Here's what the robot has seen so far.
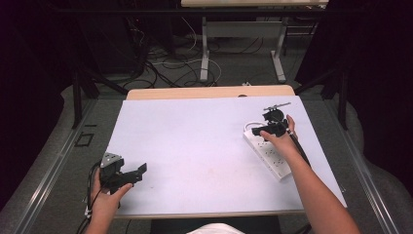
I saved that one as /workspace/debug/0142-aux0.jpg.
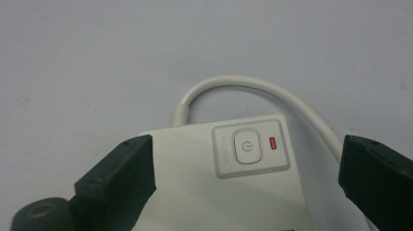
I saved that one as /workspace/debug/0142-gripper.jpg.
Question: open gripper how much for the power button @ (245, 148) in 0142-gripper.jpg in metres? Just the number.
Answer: 0.013

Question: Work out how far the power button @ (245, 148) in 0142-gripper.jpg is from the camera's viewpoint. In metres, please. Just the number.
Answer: 0.127

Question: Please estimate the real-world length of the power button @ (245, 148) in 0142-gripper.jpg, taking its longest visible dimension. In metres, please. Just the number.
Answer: 0.018

